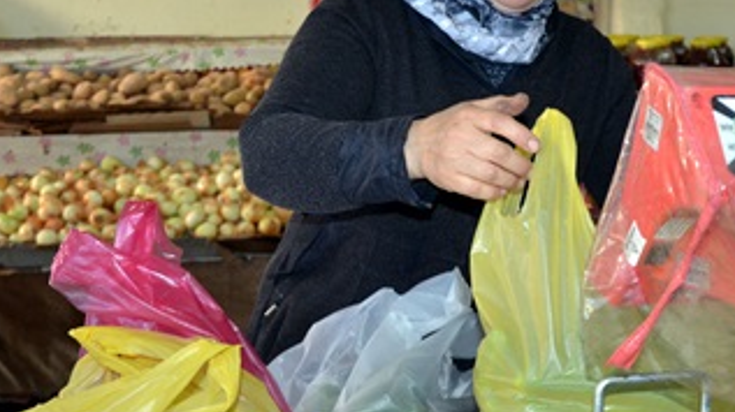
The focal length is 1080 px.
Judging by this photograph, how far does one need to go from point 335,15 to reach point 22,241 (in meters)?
2.54

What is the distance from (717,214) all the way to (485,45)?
3.58ft

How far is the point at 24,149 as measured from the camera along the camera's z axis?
4311 millimetres

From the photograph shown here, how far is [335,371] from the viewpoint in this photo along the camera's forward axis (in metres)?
1.39

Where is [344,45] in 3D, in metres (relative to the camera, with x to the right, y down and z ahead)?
(-0.03, -0.24, 1.61)

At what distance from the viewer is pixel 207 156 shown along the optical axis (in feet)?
14.6

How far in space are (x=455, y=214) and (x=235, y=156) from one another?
9.09ft

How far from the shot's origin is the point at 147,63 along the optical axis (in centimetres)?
457

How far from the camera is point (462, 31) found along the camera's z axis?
1.71 metres

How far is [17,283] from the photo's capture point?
3810mm

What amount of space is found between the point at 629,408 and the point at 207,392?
417 mm

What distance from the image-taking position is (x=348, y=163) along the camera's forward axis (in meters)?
1.24

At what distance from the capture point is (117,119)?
171 inches

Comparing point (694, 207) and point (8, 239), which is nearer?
point (694, 207)

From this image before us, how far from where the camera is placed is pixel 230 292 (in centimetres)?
391

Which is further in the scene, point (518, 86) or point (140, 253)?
point (518, 86)

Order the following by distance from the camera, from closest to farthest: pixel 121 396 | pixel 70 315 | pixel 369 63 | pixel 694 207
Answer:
1. pixel 694 207
2. pixel 121 396
3. pixel 369 63
4. pixel 70 315

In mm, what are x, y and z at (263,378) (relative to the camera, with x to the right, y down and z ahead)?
(-113, 188, 1201)

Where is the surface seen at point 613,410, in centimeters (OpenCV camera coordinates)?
(25, 21, 108)

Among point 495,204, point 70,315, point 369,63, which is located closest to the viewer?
point 495,204

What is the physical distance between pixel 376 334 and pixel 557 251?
298mm

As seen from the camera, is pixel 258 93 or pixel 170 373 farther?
pixel 258 93

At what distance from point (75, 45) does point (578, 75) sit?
3.42 meters
